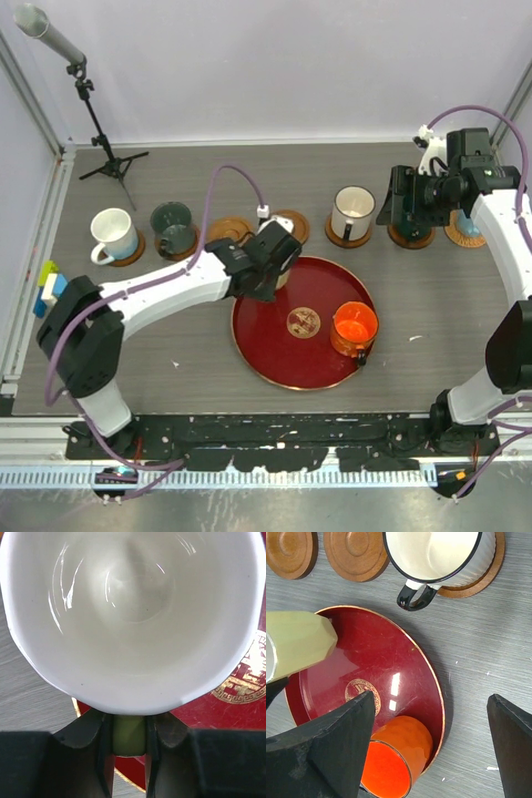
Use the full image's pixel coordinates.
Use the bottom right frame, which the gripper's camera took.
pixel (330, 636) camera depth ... 35 centimetres
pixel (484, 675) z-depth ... 30 centimetres
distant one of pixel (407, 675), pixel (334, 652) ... pixel (334, 652)
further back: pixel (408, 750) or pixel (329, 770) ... pixel (408, 750)
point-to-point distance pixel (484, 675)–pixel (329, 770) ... 26 centimetres
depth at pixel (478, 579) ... 26 centimetres
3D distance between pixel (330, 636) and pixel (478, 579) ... 21 centimetres
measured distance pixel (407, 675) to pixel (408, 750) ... 11 centimetres
